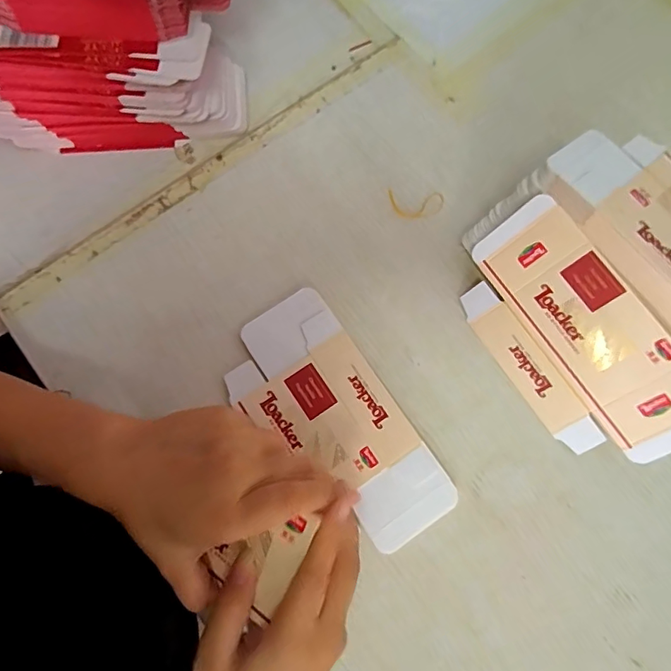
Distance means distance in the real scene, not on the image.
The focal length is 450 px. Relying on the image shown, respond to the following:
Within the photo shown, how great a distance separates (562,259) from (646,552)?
219mm

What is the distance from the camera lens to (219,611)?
0.23 metres

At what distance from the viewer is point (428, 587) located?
31.0cm

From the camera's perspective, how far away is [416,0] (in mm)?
432

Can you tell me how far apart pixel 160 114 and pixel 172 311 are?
160 mm

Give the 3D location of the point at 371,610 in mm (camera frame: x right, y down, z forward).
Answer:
(24, 188, 307)

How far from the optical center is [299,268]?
361mm

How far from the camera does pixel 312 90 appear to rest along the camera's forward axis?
407 mm

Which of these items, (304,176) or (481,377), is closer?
(481,377)

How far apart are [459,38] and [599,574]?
0.47 meters

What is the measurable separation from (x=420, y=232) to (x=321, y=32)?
8.66 inches

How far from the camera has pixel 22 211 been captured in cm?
37.4

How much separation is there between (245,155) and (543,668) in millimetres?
448

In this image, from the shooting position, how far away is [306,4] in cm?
42.5

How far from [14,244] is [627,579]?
0.53 metres

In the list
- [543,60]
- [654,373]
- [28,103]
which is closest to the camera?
[654,373]

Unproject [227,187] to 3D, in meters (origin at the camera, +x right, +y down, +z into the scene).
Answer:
(-0.092, -0.125, 0.382)

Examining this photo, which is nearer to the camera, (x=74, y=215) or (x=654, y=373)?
(x=654, y=373)

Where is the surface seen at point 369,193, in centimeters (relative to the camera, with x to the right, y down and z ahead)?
(2.9, -12.0, 38.1)

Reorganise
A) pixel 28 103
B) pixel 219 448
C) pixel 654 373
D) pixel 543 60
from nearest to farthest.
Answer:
pixel 219 448
pixel 654 373
pixel 28 103
pixel 543 60

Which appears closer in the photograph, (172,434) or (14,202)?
(172,434)

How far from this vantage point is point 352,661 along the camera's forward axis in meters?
0.30

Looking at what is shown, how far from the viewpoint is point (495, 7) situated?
1.425ft
